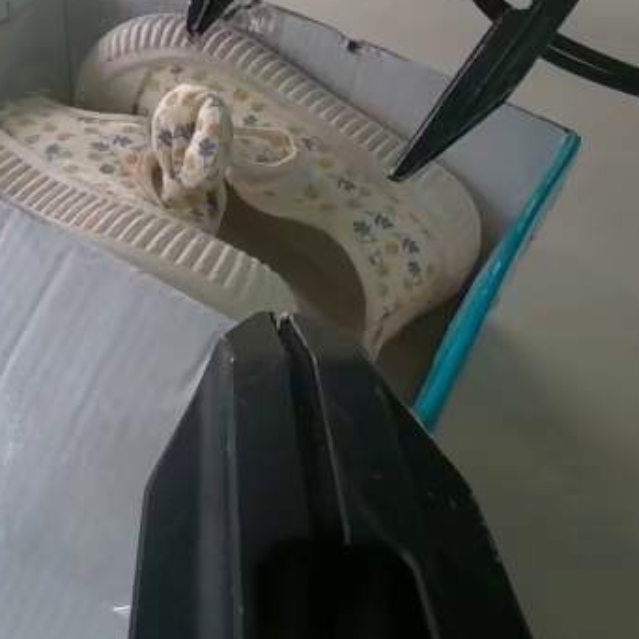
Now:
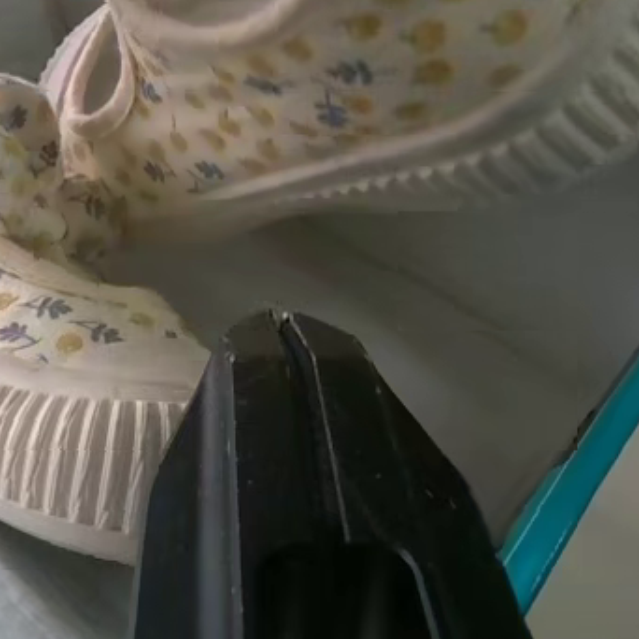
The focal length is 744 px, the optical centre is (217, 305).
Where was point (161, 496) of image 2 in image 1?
on the gripper
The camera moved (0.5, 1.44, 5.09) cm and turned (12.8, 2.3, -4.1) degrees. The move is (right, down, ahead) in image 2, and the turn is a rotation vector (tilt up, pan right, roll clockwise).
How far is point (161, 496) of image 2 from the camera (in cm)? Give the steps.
Same point in image 1: it moves with the camera, so can't triangulate
Estimated depth ≈ 6.7 cm
